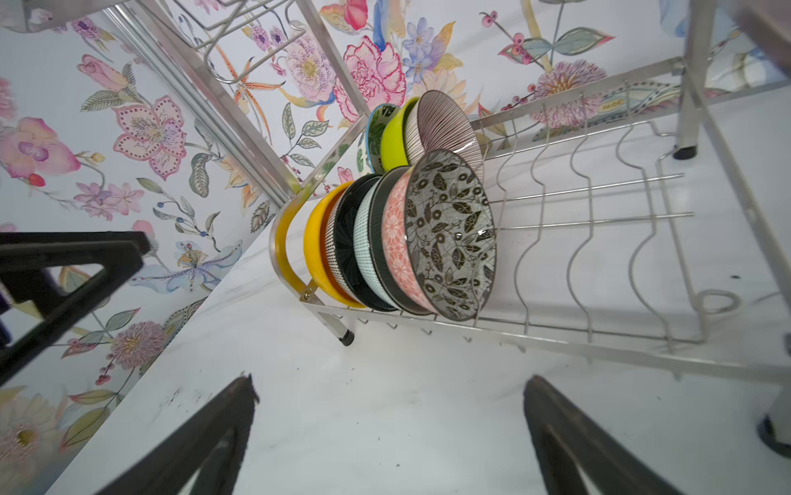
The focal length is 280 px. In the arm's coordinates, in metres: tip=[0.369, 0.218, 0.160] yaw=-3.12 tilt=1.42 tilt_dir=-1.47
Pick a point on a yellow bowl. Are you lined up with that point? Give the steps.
Yellow bowl: pixel (394, 150)
Spot straight below the gripper: below the image
Gap right in the image ≈ 0.009 m
Gap up in the image ≈ 0.228 m
Image right, in the arm's axes = (cos(yaw), sin(yaw)) = (cos(-3.12), sin(-3.12)) = (-1.000, -0.022)
Image up, in the arm's axes = (-sin(yaw), cos(yaw)) = (0.022, -1.000)
Move = gap right × image right + gap up × image up = 0.009 × (-1.000, -0.022) + 0.228 × (0.022, -1.000) = (-0.004, -0.228) m
New position = tip + move = (0.369, 0.218) + (-0.004, -0.228) = (0.365, -0.010) m
Length of the move = √((-0.004)² + (-0.228)²) = 0.228 m
Lined up (within 0.02 m)? 0.228 ≥ 0.02, so no
